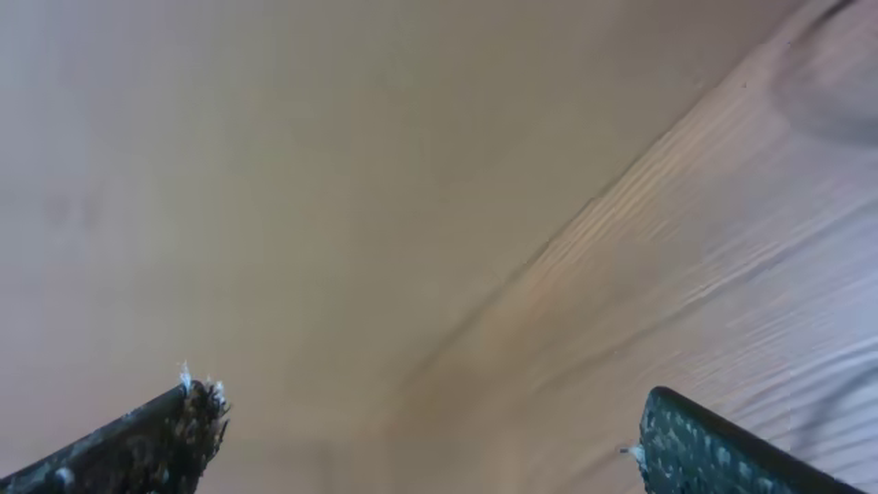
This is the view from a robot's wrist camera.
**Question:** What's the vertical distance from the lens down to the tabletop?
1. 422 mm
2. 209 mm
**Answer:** 1

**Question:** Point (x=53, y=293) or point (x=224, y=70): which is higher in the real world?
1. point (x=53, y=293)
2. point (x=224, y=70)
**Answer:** 1

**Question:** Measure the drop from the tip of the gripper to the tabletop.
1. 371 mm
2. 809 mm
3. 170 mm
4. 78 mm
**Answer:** 1

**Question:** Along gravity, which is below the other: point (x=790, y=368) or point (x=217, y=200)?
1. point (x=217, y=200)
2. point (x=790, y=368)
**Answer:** 2

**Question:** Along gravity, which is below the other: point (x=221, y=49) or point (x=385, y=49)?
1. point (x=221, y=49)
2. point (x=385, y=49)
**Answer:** 2

